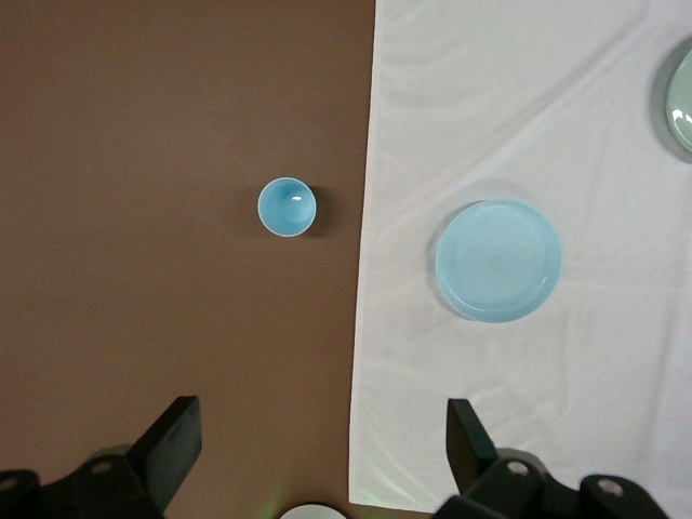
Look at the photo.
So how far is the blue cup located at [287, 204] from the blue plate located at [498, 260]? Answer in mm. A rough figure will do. Approximately 327 millimetres
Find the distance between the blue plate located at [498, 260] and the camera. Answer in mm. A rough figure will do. Approximately 626 millimetres
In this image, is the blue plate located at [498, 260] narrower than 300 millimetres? Yes
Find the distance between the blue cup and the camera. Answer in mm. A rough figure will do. Approximately 625 millimetres
